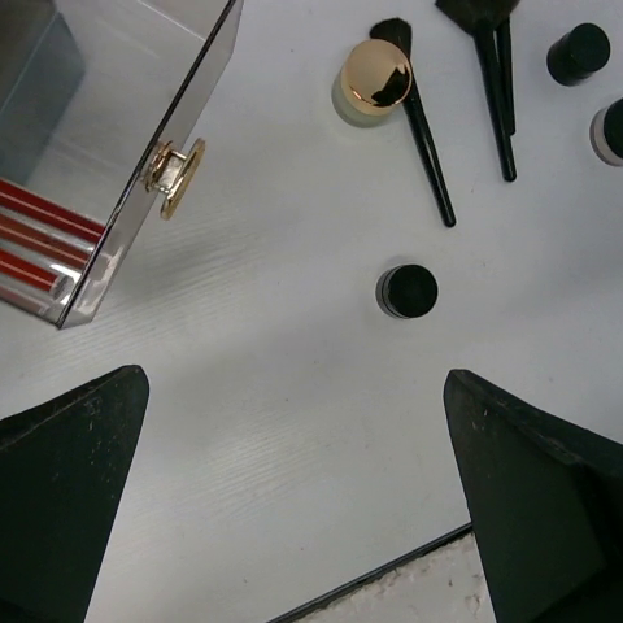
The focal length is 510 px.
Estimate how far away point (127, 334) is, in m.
0.405
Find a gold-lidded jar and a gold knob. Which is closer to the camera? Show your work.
Gold-lidded jar: pixel (373, 85), depth ≈ 40.0 cm
Gold knob: pixel (170, 171), depth ≈ 22.2 cm
Comparison: 22.2 < 40.0
Closer: gold knob
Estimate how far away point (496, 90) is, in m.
0.461
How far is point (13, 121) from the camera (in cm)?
32.4
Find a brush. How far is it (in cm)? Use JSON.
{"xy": [395, 31], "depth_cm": 44.0}
